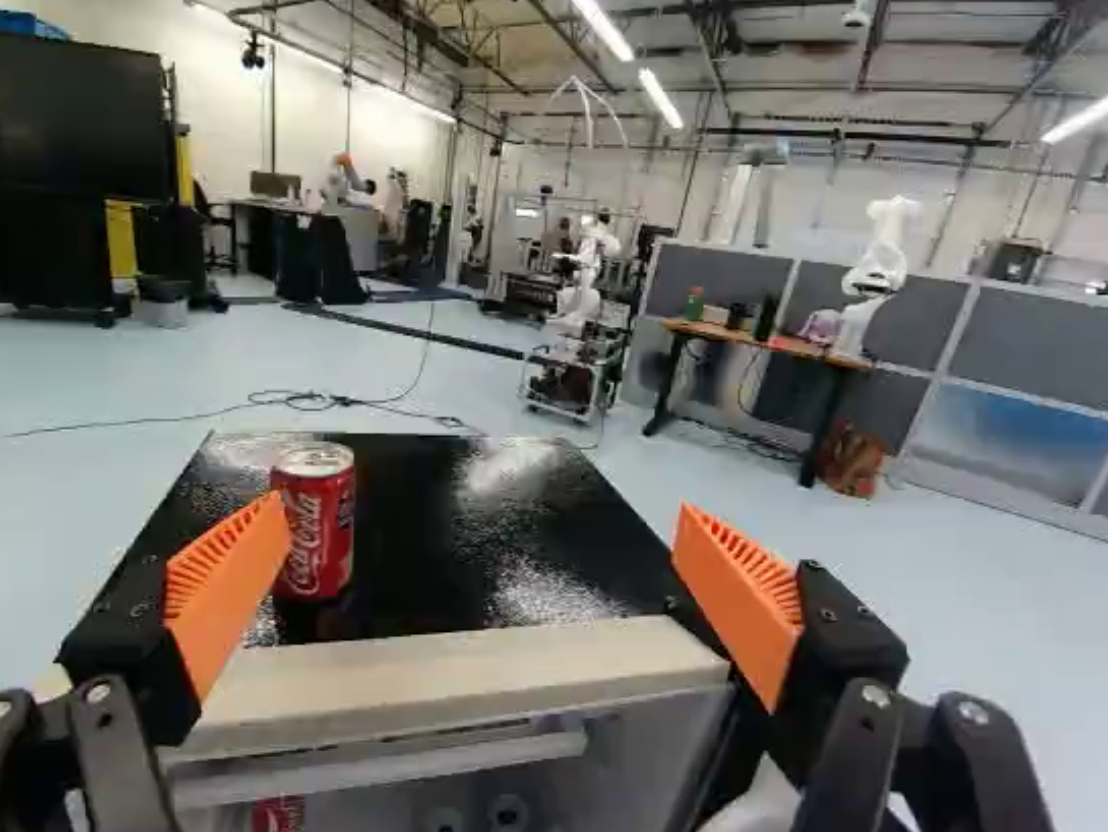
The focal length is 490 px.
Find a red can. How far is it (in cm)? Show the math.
Location: (316, 470)
Edges: (313, 444), (313, 601)
Size in the image = 601 - 444 = 157 px
Real size ≈ 12.1 cm
Distance = focal length × real size / size in the image = 490 × 12.1 / 157 = 37.8 cm
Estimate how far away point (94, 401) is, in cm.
243.7
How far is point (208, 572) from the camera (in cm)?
13.4
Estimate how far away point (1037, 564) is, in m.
2.172
